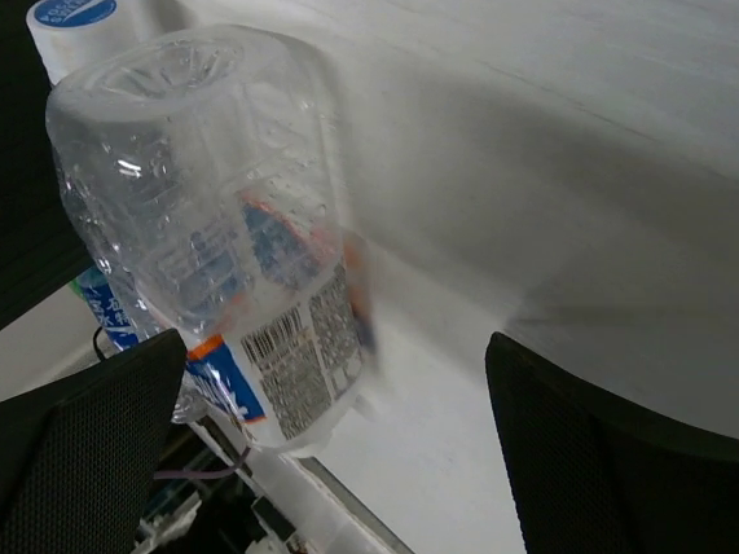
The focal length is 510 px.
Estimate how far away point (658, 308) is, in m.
0.112
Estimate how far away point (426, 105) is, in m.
0.126
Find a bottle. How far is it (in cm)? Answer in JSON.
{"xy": [188, 139], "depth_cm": 13.4}
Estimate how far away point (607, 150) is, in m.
0.099
